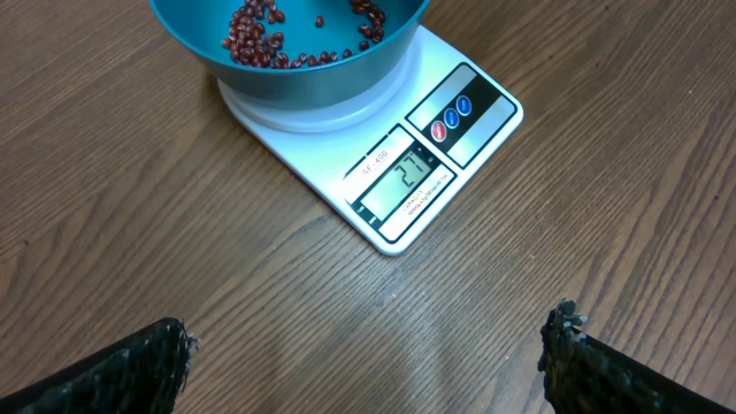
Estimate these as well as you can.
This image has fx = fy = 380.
how far forward along the approach axis is the blue bowl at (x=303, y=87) relative to the finger tips
(in centimeters) A rough figure will do. Answer in JSON. -> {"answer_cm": 14}
how far forward along the approach axis is the white scale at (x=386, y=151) relative to the finger tips
(in centimeters) A rough figure will do. Answer in JSON. -> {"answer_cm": 18}
Determine whether the white scale is positioned to the right of the gripper in the frame. Answer in JSON. -> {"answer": true}
how far left-right is the blue bowl relative to the hand
(in centimeters) A rough figure will do. Answer in JSON. Count right as positive. -> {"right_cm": -4}
